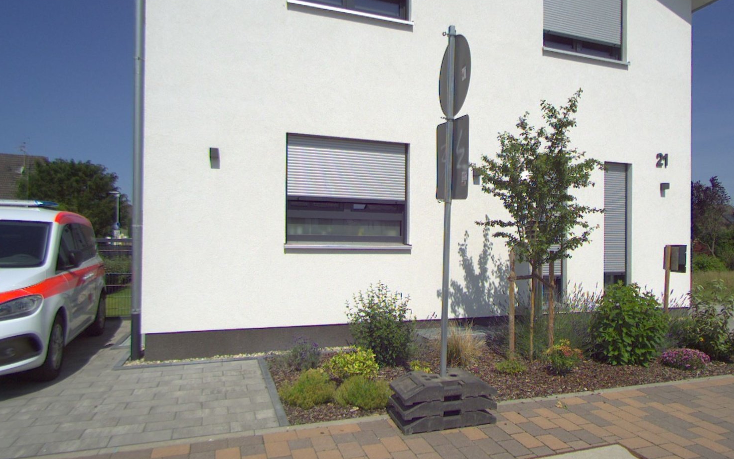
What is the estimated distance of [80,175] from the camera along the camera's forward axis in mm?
37462

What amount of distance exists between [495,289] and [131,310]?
4.83 meters

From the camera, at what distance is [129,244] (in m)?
5.96

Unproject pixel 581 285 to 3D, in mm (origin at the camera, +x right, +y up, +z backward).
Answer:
(3489, -868, -7662)

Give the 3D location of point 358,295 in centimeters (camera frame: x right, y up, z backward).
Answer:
(-10, -85, -655)

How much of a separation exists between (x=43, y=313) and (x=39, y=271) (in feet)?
1.65

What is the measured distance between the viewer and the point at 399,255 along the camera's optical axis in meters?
6.77

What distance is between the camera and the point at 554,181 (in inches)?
223

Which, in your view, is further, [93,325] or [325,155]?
[93,325]

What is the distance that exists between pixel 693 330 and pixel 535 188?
113 inches

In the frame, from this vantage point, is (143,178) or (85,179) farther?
(85,179)

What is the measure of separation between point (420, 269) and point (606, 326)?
2497mm

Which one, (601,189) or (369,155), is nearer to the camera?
(369,155)

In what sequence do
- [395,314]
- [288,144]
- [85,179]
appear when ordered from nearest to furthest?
[395,314] < [288,144] < [85,179]

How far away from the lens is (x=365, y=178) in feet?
22.1

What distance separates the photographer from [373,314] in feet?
18.3

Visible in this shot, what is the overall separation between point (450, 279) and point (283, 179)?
2681 mm

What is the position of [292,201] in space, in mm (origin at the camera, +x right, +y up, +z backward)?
(-975, 350, -6579)

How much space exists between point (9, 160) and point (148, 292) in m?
53.8

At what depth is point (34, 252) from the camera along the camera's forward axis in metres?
5.51

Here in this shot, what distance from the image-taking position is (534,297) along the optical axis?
658 centimetres

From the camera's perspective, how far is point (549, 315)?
229 inches

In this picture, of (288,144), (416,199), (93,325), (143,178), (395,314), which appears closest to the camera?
(395,314)
